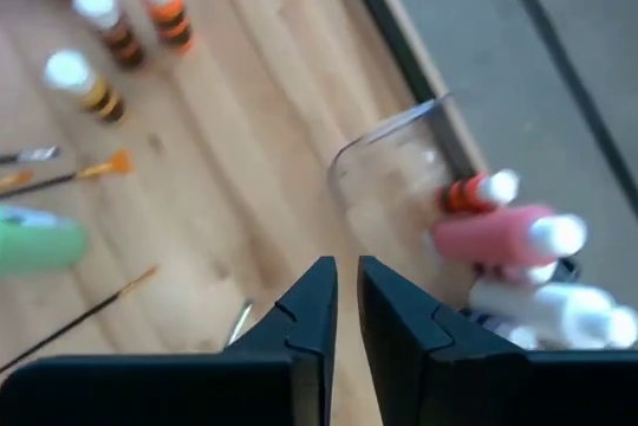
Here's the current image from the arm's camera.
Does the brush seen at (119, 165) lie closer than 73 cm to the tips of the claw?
yes
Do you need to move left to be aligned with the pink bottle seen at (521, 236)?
no
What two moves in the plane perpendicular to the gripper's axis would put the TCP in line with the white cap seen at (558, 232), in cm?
To center the white cap seen at (558, 232) on the tool axis, the gripper moves 16.0 cm to the right and 5.5 cm down.
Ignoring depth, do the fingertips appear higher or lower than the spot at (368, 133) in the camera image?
In the camera image, the fingertips appear lower than the spot at (368, 133).
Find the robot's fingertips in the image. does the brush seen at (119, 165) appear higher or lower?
The brush seen at (119, 165) is higher in the image.
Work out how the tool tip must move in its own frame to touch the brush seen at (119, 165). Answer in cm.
In the gripper's own frame, the offset from the fingertips to the brush seen at (119, 165) is 21.0 cm to the left, 3.8 cm down and 27.8 cm forward.
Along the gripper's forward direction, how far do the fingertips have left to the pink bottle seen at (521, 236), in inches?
The fingertips would come level with the pink bottle seen at (521, 236) after a forward move of 6.8 in.
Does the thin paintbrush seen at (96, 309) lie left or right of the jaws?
To bring the tool in line with the thin paintbrush seen at (96, 309), nudge it left.
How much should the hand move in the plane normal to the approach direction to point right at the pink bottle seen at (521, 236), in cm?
The in-plane displacement from the gripper axis to the pink bottle seen at (521, 236) amounts to 14.6 cm to the right and 6.7 cm down.
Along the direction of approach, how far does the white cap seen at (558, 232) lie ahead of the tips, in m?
Projected onto the approach axis, the distance from the fingertips to the white cap seen at (558, 232) comes to 0.153 m.
